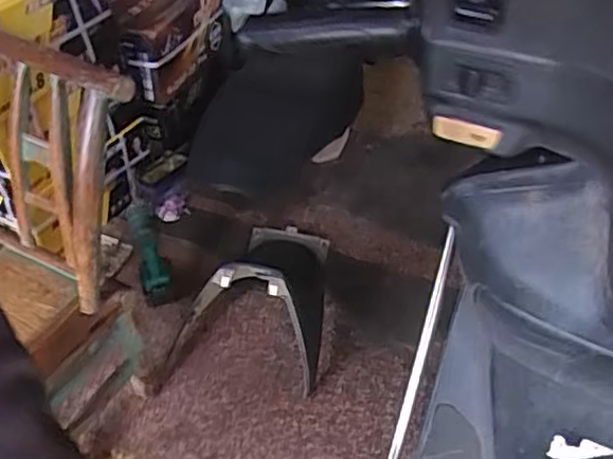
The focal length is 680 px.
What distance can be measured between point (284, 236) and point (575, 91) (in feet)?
4.351

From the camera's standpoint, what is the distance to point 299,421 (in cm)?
134.9

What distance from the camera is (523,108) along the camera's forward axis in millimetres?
379

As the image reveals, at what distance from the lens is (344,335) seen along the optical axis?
4.965 ft

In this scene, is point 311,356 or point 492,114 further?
point 311,356

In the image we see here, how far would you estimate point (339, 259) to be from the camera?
1.675m

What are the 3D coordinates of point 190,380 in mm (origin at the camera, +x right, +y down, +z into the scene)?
(-244, 317, 1428)

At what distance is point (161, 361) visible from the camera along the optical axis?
4.742ft

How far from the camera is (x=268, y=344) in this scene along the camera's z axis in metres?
1.490

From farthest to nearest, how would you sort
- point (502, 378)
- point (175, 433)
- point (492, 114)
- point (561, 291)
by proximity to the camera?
point (175, 433) > point (502, 378) > point (561, 291) > point (492, 114)

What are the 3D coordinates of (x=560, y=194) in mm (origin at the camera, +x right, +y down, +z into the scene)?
(192, -27, 513)

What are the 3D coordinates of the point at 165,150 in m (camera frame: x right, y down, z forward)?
(-0.382, -0.214, 1.844)

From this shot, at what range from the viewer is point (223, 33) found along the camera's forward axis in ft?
6.618

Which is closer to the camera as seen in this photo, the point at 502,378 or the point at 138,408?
the point at 502,378

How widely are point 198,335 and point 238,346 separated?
0.103 metres

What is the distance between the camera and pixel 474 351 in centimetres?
89.5

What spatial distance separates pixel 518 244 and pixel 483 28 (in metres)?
0.206

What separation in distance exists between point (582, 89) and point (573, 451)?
0.510m

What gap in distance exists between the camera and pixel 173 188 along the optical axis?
1.802 m

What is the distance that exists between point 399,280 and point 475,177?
1.113 metres

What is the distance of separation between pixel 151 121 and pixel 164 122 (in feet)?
0.110

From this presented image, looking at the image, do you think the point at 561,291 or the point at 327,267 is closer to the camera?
the point at 561,291

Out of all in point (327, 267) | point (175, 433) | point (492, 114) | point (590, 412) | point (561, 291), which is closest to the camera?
point (492, 114)
